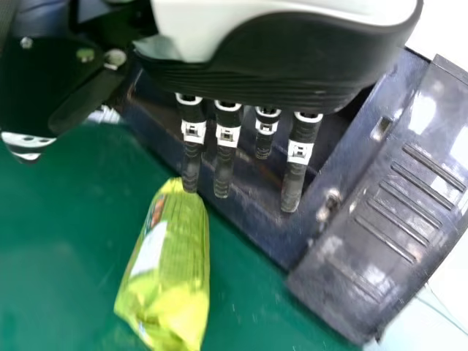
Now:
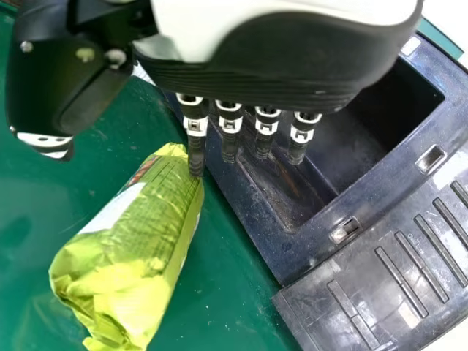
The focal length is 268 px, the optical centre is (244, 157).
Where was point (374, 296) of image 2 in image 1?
[366, 257]
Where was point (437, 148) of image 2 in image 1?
[385, 118]
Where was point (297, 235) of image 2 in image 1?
[289, 223]
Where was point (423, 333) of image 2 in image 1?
[417, 275]
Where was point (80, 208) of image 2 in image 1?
[107, 262]
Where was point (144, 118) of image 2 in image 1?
[126, 163]
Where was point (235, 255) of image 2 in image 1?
[243, 257]
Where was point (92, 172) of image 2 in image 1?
[104, 228]
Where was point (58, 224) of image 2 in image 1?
[96, 280]
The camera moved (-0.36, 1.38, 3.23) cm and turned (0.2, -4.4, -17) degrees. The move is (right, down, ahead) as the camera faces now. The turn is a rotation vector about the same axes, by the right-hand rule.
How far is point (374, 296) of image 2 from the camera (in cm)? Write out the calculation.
Same point in image 1: (366, 257)
Lens distortion: too large to triangulate
Depth by eye ≈ 15.6 cm
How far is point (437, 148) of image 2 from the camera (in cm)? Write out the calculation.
Same point in image 1: (385, 118)
Lens distortion: too large to triangulate
Depth by eye ≈ 17.7 cm
